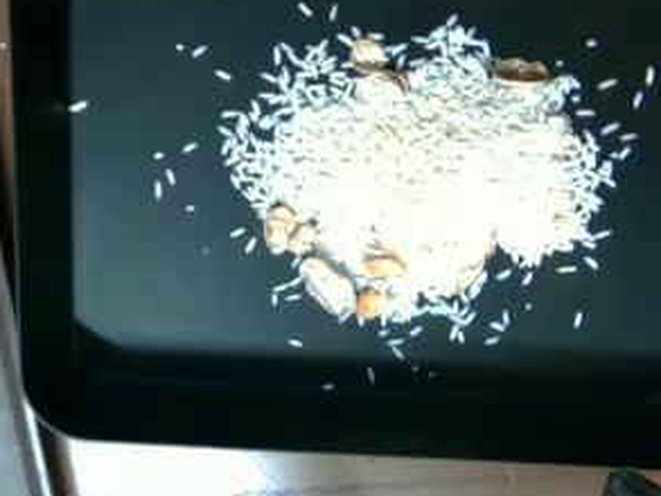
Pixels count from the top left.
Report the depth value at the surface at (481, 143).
roughly 29.0 cm
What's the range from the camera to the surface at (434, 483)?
roughly 32.1 cm
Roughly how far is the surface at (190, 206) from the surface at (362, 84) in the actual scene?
roughly 8.1 cm
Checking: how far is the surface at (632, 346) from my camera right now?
roughly 31.4 cm
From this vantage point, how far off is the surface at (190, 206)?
roughly 28.8 cm
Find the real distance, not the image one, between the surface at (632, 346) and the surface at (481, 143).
roughly 10.5 cm
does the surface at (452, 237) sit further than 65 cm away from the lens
no
